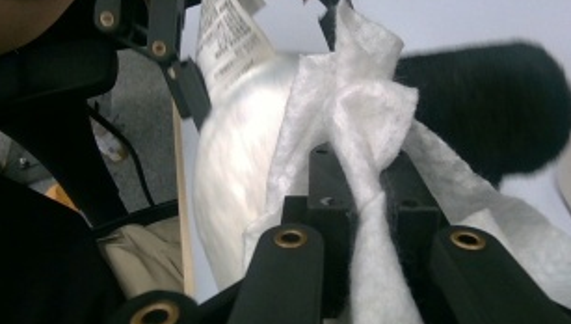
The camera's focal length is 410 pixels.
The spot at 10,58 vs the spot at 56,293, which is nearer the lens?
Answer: the spot at 56,293
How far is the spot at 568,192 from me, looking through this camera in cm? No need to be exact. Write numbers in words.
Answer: twenty-eight centimetres
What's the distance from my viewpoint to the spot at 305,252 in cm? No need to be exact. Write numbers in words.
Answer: seven centimetres
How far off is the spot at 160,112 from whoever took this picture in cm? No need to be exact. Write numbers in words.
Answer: one hundred forty-four centimetres
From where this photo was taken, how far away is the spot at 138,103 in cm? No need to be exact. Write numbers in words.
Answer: one hundred forty-nine centimetres
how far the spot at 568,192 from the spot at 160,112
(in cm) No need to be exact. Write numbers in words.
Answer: one hundred thirty-four centimetres
